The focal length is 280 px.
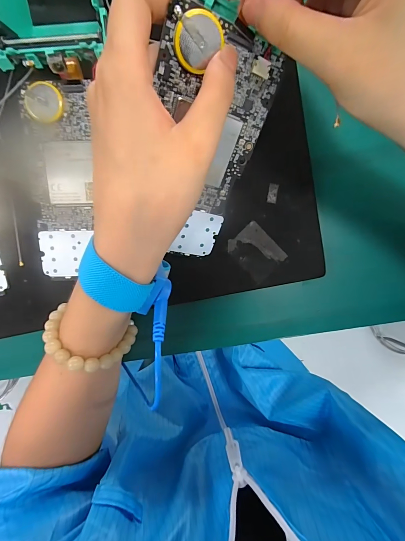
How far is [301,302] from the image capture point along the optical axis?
11.61 inches

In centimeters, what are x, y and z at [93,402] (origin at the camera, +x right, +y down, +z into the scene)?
(-7.2, 8.6, 18.2)

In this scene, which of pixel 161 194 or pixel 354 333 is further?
pixel 354 333

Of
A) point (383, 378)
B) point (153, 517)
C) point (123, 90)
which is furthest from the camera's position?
point (383, 378)

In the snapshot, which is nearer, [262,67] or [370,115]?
[370,115]

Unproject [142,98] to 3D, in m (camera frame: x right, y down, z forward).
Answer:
(-0.024, -0.070, 0.112)

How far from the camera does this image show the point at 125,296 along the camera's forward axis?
141 millimetres

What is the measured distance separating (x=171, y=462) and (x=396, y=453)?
181mm

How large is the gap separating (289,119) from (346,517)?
0.275 metres

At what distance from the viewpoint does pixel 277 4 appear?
0.120 meters

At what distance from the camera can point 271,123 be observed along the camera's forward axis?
0.194 metres

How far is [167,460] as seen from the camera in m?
0.250

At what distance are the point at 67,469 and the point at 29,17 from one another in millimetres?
304

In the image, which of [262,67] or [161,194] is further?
[262,67]

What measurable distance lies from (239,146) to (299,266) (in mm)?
100

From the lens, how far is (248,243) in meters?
0.210

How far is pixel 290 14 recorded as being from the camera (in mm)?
119

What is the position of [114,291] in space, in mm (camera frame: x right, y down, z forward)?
(-44, 11, 138)

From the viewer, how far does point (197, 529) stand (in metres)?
0.200

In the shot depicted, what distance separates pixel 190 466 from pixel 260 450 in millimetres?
64

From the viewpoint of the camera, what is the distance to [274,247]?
212 mm

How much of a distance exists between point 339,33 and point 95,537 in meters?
0.288

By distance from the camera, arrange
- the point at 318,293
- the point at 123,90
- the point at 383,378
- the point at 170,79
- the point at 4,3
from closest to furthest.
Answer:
1. the point at 123,90
2. the point at 170,79
3. the point at 4,3
4. the point at 318,293
5. the point at 383,378
